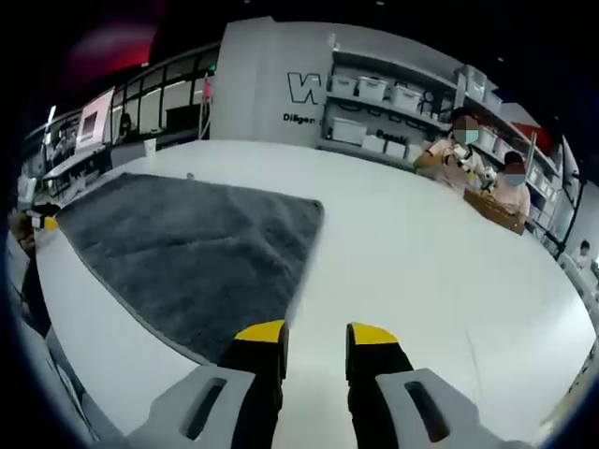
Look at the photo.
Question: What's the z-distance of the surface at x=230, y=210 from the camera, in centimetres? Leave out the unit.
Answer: 31.8

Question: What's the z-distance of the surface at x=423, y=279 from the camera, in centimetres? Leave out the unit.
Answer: 24.3

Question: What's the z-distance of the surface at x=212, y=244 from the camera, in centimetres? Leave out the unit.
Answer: 23.8

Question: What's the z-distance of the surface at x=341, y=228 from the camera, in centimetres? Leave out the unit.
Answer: 32.6

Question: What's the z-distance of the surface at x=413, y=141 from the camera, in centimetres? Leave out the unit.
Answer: 204.8

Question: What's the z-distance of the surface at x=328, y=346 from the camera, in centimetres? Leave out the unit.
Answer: 15.1

